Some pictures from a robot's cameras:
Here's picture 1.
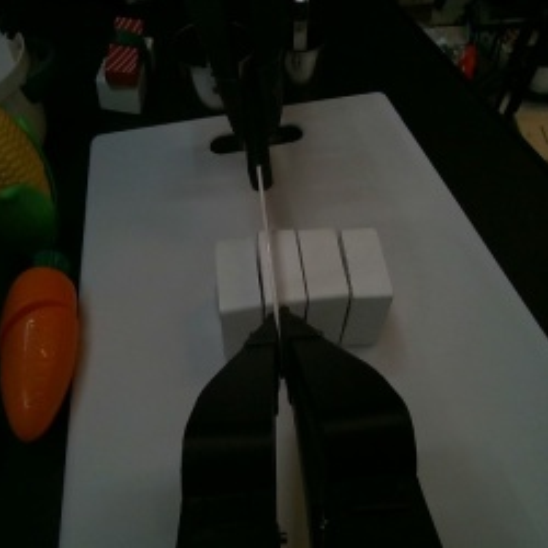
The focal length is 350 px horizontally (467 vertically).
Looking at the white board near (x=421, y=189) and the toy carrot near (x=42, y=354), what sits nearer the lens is the toy carrot.
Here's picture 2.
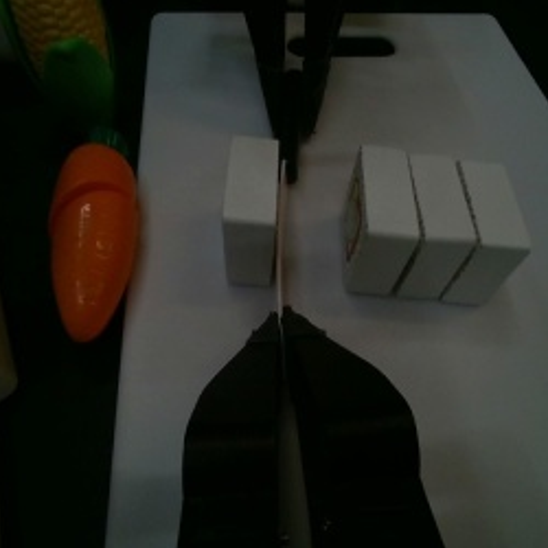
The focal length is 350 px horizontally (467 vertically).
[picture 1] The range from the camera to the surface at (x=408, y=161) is 289mm.
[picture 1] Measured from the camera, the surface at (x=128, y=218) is 243mm away.
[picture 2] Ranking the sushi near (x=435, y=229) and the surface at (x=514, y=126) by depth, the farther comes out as the surface at (x=514, y=126).
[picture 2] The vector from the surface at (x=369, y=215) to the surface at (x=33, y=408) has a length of 146mm.
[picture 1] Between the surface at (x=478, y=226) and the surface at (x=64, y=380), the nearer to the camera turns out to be the surface at (x=64, y=380).
